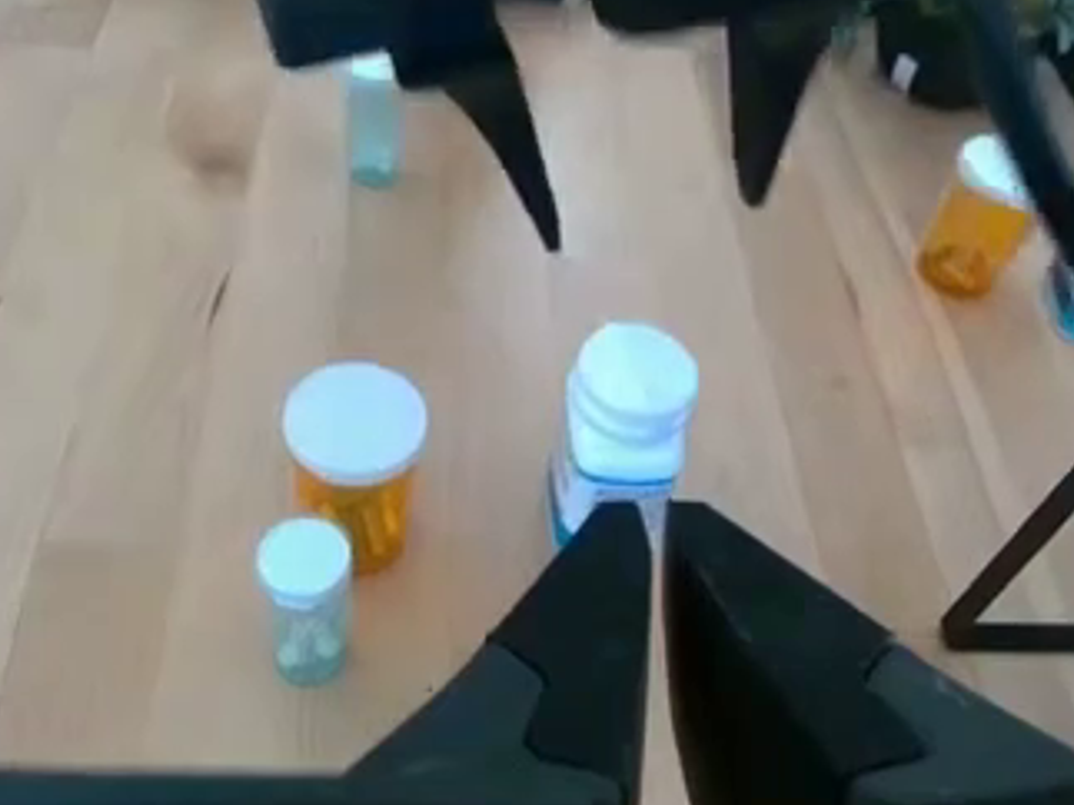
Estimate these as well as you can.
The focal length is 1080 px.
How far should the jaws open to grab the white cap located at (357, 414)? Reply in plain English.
About 4.5 cm, judging by the image.

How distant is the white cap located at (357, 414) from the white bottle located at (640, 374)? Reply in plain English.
Close to 9.1 cm.

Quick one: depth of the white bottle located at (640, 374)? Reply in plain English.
34.6 cm from the camera.

